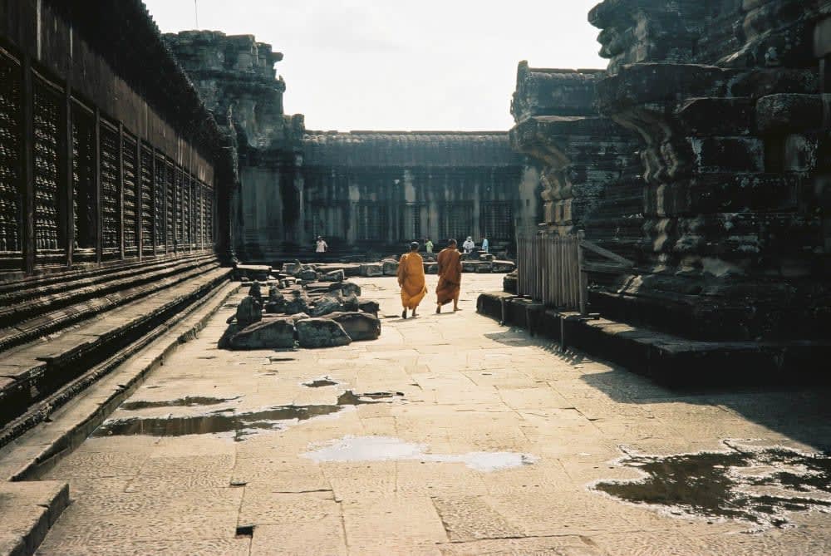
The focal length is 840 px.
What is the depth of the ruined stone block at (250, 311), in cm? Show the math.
Opposite edges: (248, 295), (248, 326)
Physical size ≈ 34.7 cm
Size in the image = 326 − 295 = 31 px
Depth = focal length × physical size / size in the image = 840 × 34.7 / 31 = 940.3 cm
